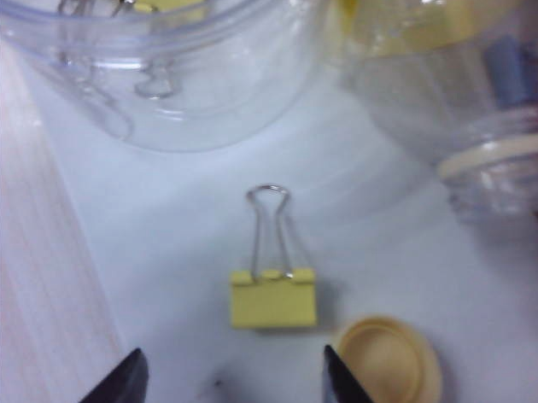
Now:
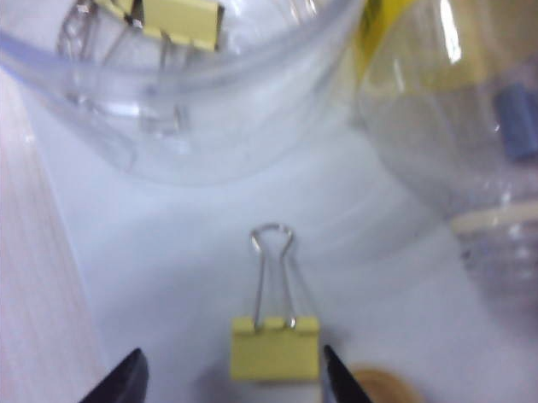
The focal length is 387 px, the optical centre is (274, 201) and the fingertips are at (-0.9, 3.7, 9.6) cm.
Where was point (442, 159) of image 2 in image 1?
[428, 110]
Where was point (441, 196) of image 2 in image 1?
[428, 147]
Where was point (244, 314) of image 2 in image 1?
[242, 267]
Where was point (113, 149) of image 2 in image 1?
[110, 118]
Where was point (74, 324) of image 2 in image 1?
[87, 294]
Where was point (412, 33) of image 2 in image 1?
out of view
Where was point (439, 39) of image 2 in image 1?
out of view
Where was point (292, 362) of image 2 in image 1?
[290, 310]
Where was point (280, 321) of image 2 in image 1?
[277, 273]
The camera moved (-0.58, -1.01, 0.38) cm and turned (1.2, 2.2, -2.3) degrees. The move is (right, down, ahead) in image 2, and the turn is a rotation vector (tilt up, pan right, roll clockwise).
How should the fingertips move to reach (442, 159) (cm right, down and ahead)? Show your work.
In image 1: (428, 110)
Lens distortion: small
With the camera's turn undone = (428, 110) rotated by (-1.2, -2.2, 2.3) degrees = (414, 126)
Shift in y = 126 − 159 = -33 px
Pixels from centre = 126 − 201 = -75 px
Depth = (focal length × move down − pixels from centre × move ahead) / shift = (387 × (-1.01) − (-75) × 0.38) / (-33) = (-390.87 − (-28.5)) / (-33) = -362.37 / (-33) = 11.0 cm
Right of the camera = (x − centre x) × depth / focal length = (442 − 274) × 11.0 / 387 = 4.8 cm
Down from the camera = (y − centre y) × depth / focal length = (159 − 201) × 11.0 / 387 = -1.2 cm
Offset = (right, down, depth) − fingertips = (4.8, -1.2, 11.0) − (-0.9, 3.7, 9.6) = (5.7, -4.9, 1.4) cm
Would closing now pinch that exact spot? no
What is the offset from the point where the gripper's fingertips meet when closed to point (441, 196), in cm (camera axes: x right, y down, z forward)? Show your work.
In image 1: (428, 147)
Lens distortion: small
With the camera's turn undone = (428, 147) rotated by (-1.2, -2.2, 2.3) degrees = (413, 162)
Shift in y = 162 − 196 = -34 px
Pixels from centre = 162 − 201 = -39 px
Depth = (focal length × move down − pixels from centre × move ahead) / shift = (387 × (-1.01) − (-39) × 0.38) / (-34) = (-390.87 − (-14.82)) / (-34) = -376.05 / (-34) = 11.1 cm
Right of the camera = (x − centre x) × depth / focal length = (441 − 274) × 11.1 / 387 = 4.8 cm
Down from the camera = (y − centre y) × depth / focal length = (196 − 201) × 11.1 / 387 = -0.1 cm
Offset = (right, down, depth) − fingertips = (4.8, -0.1, 11.1) − (-0.9, 3.7, 9.6) = (5.7, -3.8, 1.5) cm
Would closing now pinch that exact spot? no
